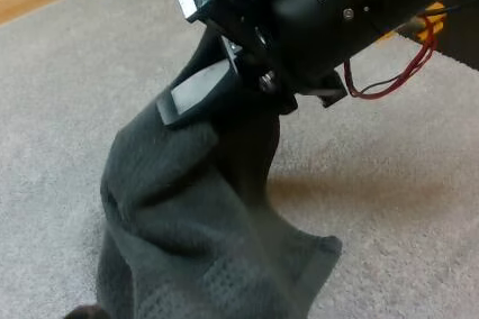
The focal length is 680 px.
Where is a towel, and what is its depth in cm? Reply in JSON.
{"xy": [209, 281], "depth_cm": 43.5}
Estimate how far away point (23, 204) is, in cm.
52.2
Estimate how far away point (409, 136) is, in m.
0.62
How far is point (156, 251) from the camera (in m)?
0.44
